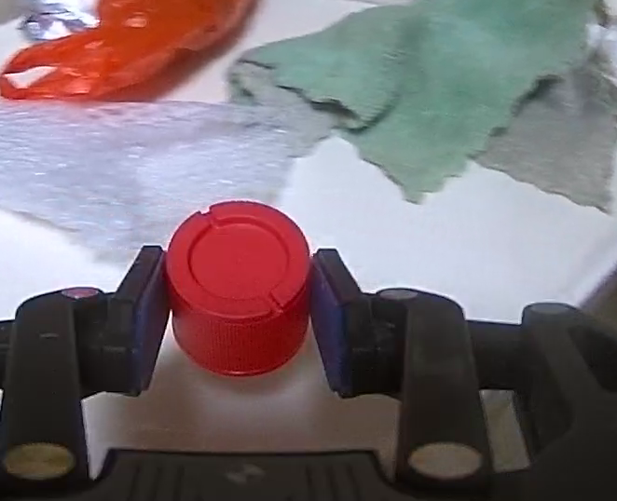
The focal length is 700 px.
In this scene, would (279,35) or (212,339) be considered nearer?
(212,339)

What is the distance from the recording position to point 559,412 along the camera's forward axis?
7.9 cm

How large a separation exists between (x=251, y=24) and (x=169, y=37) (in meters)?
0.085

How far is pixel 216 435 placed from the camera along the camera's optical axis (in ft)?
0.665

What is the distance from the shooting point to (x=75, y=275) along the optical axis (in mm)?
235

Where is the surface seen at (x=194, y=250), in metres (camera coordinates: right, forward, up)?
(-0.025, 0.151, 0.000)

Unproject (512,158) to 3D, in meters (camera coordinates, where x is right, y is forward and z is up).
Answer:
(0.089, 0.293, 0.037)

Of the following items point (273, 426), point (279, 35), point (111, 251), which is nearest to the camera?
point (273, 426)

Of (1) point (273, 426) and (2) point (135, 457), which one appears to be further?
(1) point (273, 426)

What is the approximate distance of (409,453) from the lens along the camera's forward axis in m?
0.071

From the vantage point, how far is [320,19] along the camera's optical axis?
0.365m

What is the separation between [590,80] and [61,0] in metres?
0.266

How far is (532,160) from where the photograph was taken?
29.2 centimetres

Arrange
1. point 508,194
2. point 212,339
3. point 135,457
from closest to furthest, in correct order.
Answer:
1. point 135,457
2. point 212,339
3. point 508,194

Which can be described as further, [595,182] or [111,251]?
[595,182]

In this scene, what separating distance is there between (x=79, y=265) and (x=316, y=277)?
4.93 inches

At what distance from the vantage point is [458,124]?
288 mm

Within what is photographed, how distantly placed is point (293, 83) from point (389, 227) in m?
0.073

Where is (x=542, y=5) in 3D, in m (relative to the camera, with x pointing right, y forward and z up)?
(0.120, 0.318, 0.117)

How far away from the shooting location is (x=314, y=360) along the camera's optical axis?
223mm

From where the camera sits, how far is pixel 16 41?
0.323 metres

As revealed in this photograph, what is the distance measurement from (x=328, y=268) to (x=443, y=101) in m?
0.173

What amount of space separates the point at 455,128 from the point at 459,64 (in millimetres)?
28
